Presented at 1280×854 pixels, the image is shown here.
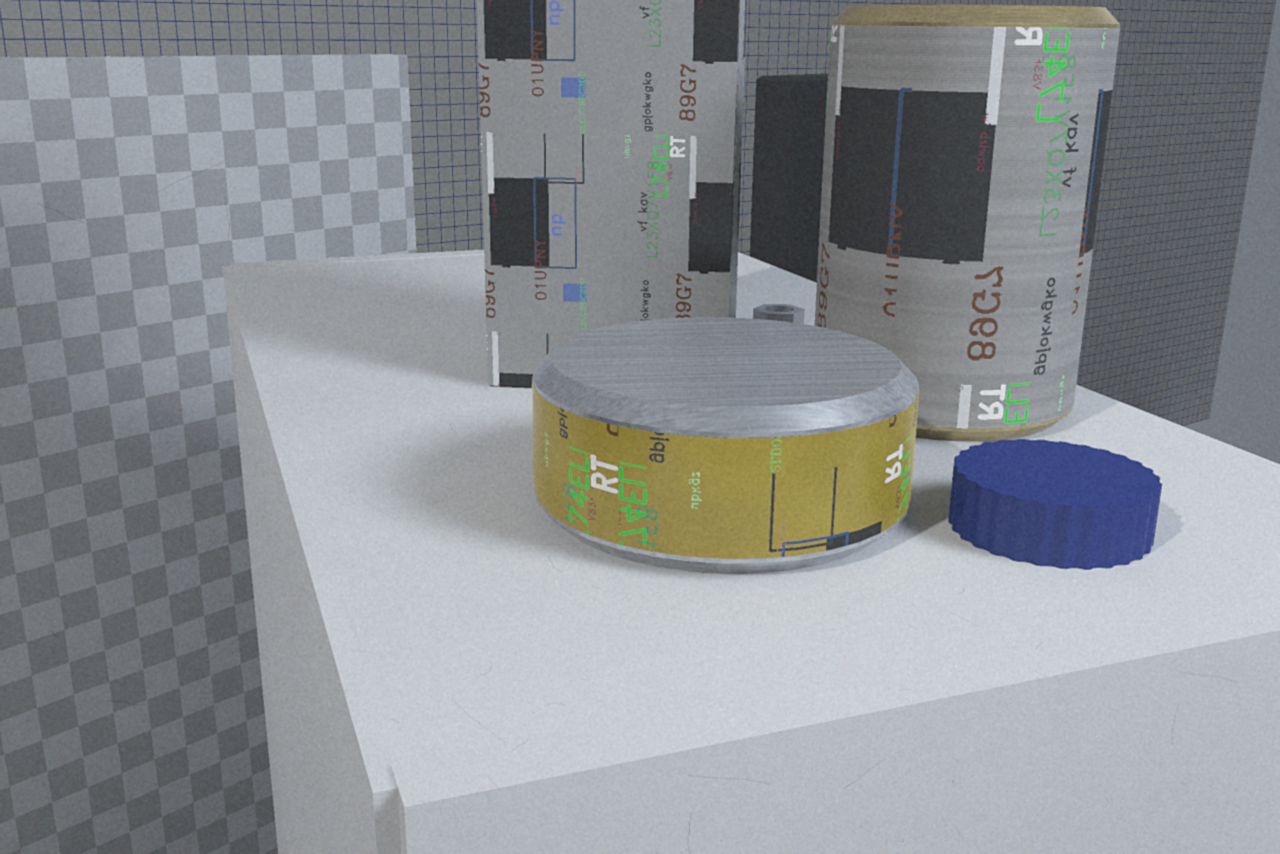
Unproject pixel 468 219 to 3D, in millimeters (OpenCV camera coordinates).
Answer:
(-388, -470, 2797)

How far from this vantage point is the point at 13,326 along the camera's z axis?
0.67 m

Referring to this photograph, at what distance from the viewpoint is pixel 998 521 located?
0.838ft

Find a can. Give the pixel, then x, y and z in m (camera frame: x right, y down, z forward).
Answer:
[724, 442], at (0.016, 0.003, 0.235)

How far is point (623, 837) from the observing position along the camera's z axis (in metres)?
0.19

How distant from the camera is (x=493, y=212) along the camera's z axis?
357mm

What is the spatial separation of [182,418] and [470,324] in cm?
37.2

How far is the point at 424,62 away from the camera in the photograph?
264.2 cm

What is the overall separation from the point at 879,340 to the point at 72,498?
21.84 inches

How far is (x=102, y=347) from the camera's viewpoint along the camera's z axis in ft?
2.32

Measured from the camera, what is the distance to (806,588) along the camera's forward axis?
24.2 cm

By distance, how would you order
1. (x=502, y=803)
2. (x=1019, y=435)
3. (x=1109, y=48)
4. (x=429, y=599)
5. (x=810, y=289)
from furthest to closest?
(x=810, y=289) → (x=1019, y=435) → (x=1109, y=48) → (x=429, y=599) → (x=502, y=803)

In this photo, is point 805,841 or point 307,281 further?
point 307,281

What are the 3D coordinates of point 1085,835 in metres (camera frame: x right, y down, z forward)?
(0.081, 0.074, 0.223)

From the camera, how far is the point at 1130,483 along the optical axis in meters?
0.26

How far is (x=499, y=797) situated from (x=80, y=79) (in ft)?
2.01

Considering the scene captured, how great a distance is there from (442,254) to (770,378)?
360mm

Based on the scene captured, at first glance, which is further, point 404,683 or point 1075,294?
point 1075,294
